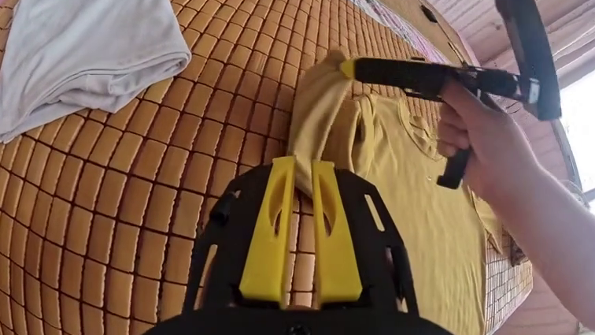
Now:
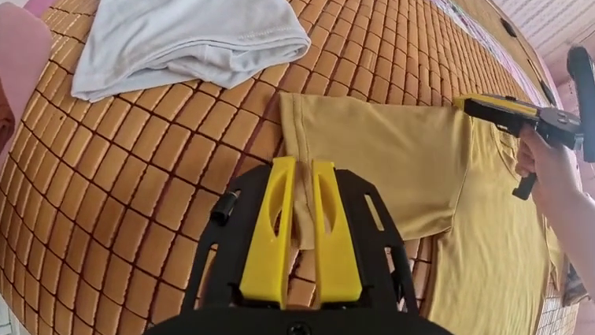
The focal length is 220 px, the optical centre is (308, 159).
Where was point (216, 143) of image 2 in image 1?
[104, 168]
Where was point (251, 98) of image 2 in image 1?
[135, 119]
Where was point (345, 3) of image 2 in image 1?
[239, 6]
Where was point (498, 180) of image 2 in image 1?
[410, 163]
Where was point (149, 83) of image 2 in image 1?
[48, 118]
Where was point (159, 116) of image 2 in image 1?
[57, 149]
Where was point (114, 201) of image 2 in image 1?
[34, 235]
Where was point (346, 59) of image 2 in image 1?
[233, 65]
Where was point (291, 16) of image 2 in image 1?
[174, 29]
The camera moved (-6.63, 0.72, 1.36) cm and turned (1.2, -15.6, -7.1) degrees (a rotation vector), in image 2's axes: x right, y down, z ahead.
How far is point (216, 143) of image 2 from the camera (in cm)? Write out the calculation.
In image 1: (104, 168)
Lens distortion: too large to triangulate
Estimated depth ≈ 21.2 cm
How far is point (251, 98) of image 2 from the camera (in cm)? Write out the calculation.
In image 1: (135, 119)
Lens distortion: too large to triangulate
Estimated depth ≈ 24.1 cm
